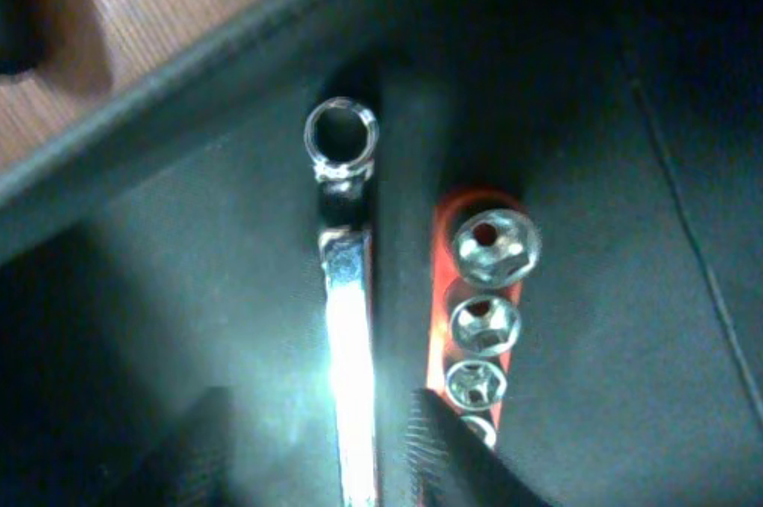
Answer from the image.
Query: What left-right and up-down translation of the end effector aligns it with the chrome wrench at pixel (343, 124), leaving depth alone, in cm?
Result: right by 0.5cm / up by 4.9cm
Query: Determine if the end effector, advanced 7.1cm along its pointing direction, would still be short of the chrome wrench. (Y/N)
Result: N
